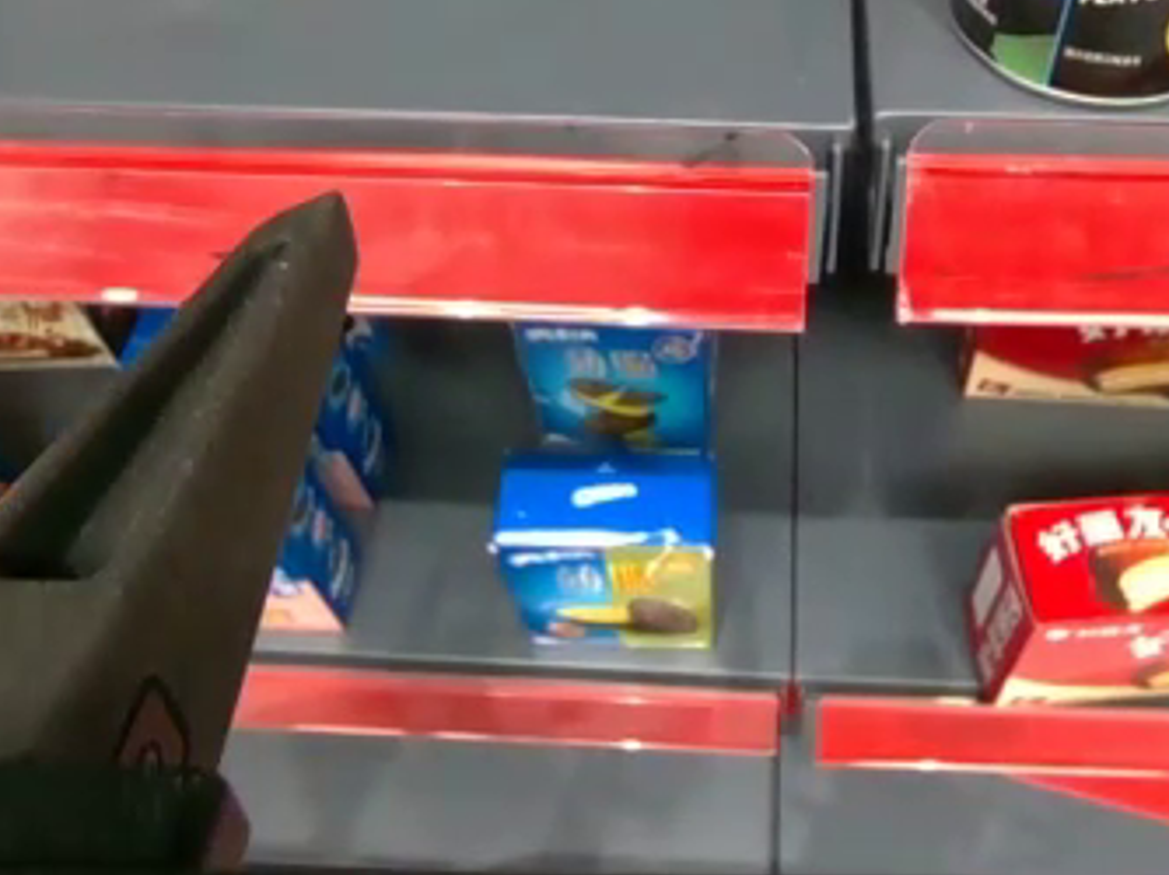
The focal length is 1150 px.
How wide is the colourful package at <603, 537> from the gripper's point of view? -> About 9.8 centimetres, judging by the image.
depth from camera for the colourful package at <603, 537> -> About 50.7 centimetres from the camera.
